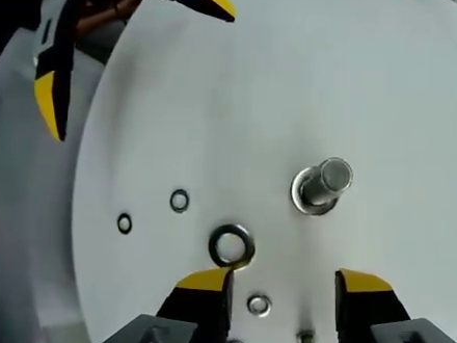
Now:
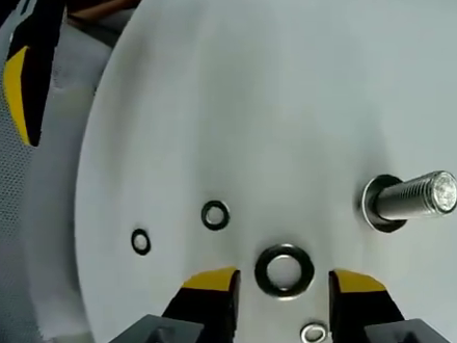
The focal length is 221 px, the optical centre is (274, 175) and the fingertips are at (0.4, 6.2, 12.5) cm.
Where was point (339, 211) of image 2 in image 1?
[273, 198]
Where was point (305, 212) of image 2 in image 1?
[247, 199]
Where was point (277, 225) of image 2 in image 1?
[225, 209]
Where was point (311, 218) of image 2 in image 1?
[252, 204]
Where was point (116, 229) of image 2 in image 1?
[107, 214]
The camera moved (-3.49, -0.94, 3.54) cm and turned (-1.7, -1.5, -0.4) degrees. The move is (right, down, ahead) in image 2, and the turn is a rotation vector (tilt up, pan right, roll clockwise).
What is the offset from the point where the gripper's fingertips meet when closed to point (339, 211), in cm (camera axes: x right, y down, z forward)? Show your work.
In image 1: (273, 198)
Lens distortion: small
With the camera's turn undone = (273, 198) rotated by (1.7, 1.5, 0.4) degrees = (279, 191)
Disparity in x = 279 - 339 = -60 px
Pixels from centre = 279 - 274 = 5 px
Depth = (focal length * move right - pixels from centre * move ahead) / disparity = (221 * (-3.49) - 5 * 3.54) / (-60) = (-771.29 - 17.7) / (-60) = -788.99 / (-60) = 13.1 cm
Right of the camera ~ 4.0 cm
Down from the camera ~ 2.3 cm
From the fingertips = (right, down, depth) - fingertips = (4.0, 2.3, 13.1) - (0.4, 6.2, 12.5) = (3.6, -3.9, 0.6) cm
Between the fingers? no
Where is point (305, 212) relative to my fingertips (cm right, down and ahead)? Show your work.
In image 1: (247, 199)
Lens distortion: small
With the camera's turn undone = (247, 199) rotated by (1.7, 1.5, 0.4) degrees = (253, 192)
Disparity in x = 253 - 305 = -52 px
Pixels from centre = 253 - 274 = -21 px
Depth = (focal length * move right - pixels from centre * move ahead) / disparity = (221 * (-3.49) - (-21) * 3.54) / (-52) = (-771.29 - (-74.34)) / (-52) = -696.95 / (-52) = 13.4 cm
Right of the camera = (x - centre x) * depth / focal length = (305 - 274) * 13.4 / 221 = 1.9 cm
Down from the camera = (y - centre y) * depth / focal length = (212 - 175) * 13.4 / 221 = 2.2 cm
From the fingertips = (right, down, depth) - fingertips = (1.9, 2.2, 13.4) - (0.4, 6.2, 12.5) = (1.5, -4.0, 0.9) cm
Between the fingers? no
